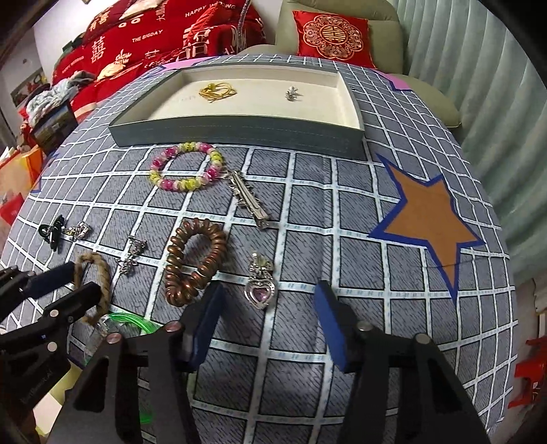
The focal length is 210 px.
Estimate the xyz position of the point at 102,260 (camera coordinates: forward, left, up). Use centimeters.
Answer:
(13.3, 13.6, -2.2)

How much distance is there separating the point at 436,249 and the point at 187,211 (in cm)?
21.5

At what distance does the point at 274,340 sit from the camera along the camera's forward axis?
0.112 meters

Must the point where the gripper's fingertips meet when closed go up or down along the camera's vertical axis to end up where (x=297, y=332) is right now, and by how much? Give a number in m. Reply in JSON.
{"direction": "down", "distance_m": 0.023}

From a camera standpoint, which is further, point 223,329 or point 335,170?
point 335,170

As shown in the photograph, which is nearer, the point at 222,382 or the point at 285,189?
the point at 222,382

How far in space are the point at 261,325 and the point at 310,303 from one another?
33 millimetres

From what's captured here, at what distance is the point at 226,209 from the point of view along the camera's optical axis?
6.22 inches

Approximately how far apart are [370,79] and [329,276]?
496 millimetres

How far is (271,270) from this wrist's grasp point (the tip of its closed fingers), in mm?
13

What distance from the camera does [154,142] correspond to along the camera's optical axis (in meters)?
0.202

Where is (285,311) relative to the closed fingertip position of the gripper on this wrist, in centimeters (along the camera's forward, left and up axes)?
(-0.8, -0.9, -1.1)

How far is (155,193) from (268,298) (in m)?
0.135

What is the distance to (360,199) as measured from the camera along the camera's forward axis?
0.533 ft

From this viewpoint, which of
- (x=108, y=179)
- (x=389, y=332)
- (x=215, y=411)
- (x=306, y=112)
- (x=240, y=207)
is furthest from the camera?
(x=306, y=112)

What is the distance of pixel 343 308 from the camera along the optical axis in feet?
0.296

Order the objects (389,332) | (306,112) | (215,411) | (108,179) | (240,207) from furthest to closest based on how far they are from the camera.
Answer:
(306,112) → (108,179) → (240,207) → (389,332) → (215,411)

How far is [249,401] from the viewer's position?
93 mm

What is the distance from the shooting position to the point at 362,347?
0.065 m

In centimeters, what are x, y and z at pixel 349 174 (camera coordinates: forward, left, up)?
(17.7, -7.5, 5.4)

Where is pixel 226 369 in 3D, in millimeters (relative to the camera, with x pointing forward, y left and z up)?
(103, 24, -80)

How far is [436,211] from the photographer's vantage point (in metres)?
0.161

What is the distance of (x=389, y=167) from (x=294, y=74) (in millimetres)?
236

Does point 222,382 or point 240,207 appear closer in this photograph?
point 222,382

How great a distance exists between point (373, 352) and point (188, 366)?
0.221ft

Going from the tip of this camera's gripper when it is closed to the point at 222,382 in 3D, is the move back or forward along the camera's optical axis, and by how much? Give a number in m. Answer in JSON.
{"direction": "back", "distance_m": 0.030}

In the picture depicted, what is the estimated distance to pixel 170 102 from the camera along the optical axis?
25.8 centimetres
